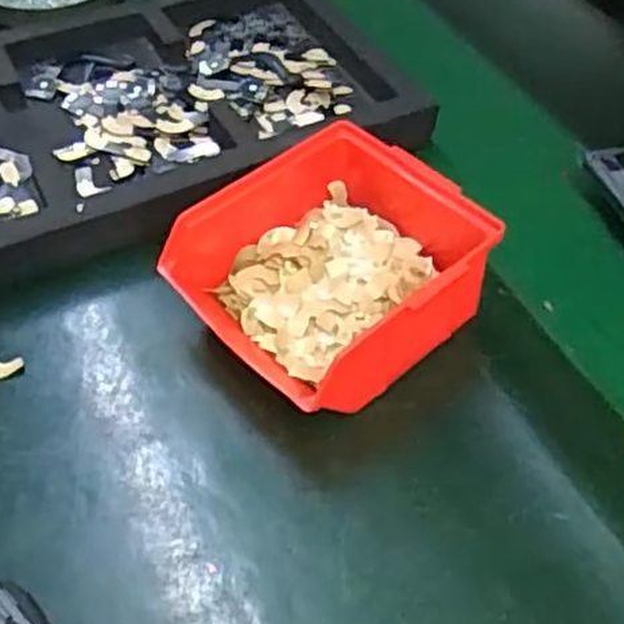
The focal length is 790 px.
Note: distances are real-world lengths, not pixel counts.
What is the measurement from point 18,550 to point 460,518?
192mm

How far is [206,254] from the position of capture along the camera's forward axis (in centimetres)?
43.7

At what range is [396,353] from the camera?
38.2cm

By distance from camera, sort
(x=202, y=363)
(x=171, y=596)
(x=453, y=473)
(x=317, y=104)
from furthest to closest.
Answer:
(x=317, y=104) → (x=202, y=363) → (x=453, y=473) → (x=171, y=596)

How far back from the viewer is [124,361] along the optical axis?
0.412 metres

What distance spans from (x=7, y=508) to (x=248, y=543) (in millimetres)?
110

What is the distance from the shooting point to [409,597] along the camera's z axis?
1.115 ft

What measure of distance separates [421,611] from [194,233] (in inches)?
8.37

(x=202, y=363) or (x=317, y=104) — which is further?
(x=317, y=104)

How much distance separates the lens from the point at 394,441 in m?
0.388

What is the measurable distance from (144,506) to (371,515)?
0.101 m

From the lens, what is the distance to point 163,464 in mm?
377

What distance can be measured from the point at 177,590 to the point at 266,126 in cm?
30.6

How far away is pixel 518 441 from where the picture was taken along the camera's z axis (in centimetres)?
38.5

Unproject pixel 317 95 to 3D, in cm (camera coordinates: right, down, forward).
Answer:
(0.4, -15.0, 54.0)

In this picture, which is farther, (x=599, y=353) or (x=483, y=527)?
(x=599, y=353)

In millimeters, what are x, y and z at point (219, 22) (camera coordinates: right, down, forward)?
(-73, -226, 608)

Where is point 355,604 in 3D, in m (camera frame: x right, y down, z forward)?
(0.018, 0.121, 0.338)

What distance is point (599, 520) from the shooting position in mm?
359

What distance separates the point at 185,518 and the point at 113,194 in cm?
19.9

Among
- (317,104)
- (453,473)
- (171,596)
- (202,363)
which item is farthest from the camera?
(317,104)

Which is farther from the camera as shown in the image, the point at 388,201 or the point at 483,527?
the point at 388,201

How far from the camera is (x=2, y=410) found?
399mm
